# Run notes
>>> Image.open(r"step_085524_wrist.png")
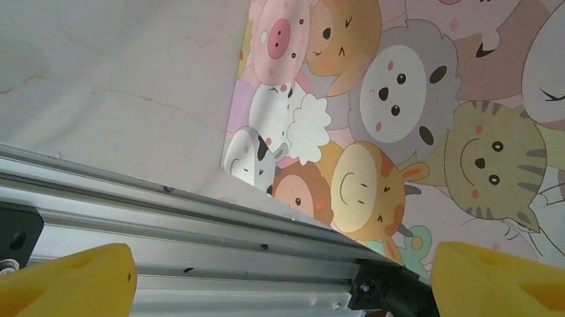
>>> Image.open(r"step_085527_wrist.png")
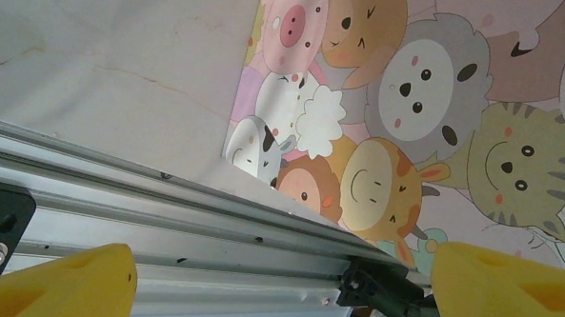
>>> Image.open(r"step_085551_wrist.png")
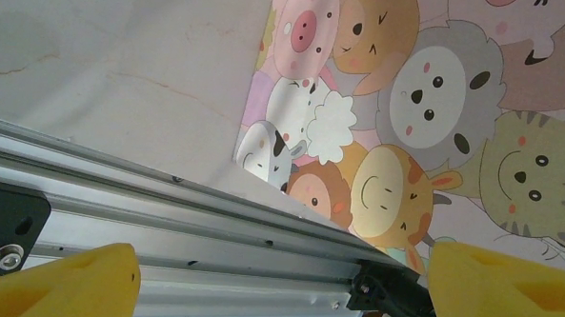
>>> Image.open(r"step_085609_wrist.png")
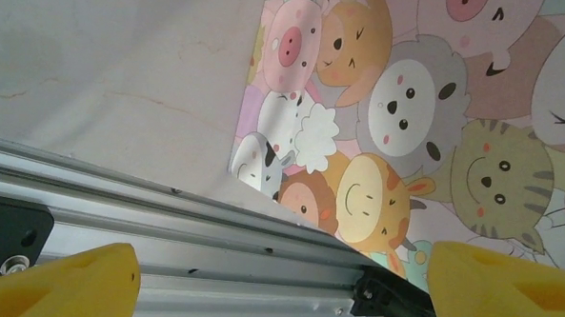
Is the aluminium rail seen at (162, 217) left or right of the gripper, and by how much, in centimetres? Left by 9.0 centimeters
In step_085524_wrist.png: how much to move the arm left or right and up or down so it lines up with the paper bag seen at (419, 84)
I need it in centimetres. Right by 6.7 centimeters, up by 1.0 centimeters
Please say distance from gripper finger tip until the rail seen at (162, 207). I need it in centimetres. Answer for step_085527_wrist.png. Around 20.4 centimeters
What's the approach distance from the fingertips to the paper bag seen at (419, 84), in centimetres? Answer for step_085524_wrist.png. Around 10.3 centimeters
